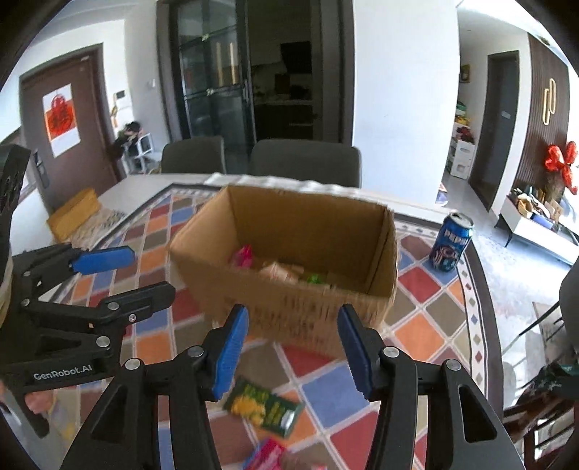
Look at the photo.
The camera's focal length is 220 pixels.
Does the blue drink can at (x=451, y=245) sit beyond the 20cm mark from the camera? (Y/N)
Y
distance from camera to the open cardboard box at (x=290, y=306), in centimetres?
Somewhere near 19.6cm.
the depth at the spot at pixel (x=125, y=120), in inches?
The camera is 57.3in from the spot at pixel (x=125, y=120).
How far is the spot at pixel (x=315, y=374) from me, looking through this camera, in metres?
The spot at pixel (x=315, y=374) sits about 0.249m away.
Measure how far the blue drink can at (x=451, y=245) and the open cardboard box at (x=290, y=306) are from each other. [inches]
12.1in or so.
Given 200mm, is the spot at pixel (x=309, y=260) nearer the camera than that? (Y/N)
N
